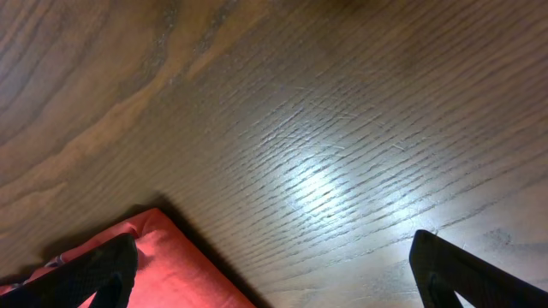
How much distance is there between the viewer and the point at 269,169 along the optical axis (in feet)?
0.578

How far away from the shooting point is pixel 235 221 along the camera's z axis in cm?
19.9

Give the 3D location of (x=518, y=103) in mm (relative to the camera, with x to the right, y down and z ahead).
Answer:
(121, -24, 135)

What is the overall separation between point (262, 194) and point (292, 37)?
9.9 centimetres

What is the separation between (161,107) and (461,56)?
16.4 centimetres

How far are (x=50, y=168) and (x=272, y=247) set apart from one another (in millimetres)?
179

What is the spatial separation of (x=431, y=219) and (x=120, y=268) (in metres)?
0.169

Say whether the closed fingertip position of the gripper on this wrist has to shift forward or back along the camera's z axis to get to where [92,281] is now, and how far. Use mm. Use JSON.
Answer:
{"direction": "back", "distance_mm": 22}

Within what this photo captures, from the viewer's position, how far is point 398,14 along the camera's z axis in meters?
0.128

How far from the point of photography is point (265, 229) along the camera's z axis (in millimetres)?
198

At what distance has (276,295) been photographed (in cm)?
22.6

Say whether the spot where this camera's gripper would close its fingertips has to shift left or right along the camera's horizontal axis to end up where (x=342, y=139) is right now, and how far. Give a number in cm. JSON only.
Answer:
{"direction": "right", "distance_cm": 4.1}

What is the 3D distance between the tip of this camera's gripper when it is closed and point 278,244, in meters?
0.111

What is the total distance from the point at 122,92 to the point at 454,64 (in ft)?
0.607

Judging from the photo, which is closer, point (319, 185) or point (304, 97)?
point (304, 97)

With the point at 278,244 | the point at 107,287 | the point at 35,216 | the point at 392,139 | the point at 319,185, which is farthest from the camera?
the point at 35,216

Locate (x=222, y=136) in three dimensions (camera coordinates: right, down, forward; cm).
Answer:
(-3.0, -1.0, 17.2)

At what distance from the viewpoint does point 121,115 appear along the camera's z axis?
178 mm

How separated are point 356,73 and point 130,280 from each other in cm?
13.3

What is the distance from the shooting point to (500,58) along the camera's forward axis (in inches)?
5.06

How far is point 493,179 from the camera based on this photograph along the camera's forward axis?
0.153 metres

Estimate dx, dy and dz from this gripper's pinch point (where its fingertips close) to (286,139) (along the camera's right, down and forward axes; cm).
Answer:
(0.9, -4.3, 7.0)

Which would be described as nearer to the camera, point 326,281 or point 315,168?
point 315,168

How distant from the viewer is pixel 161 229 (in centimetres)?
19.3

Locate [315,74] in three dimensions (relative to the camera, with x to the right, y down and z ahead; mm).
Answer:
(23, -41, 147)

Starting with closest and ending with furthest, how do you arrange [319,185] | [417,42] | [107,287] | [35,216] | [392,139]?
1. [107,287]
2. [417,42]
3. [392,139]
4. [319,185]
5. [35,216]

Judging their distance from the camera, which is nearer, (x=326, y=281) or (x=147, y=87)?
(x=147, y=87)
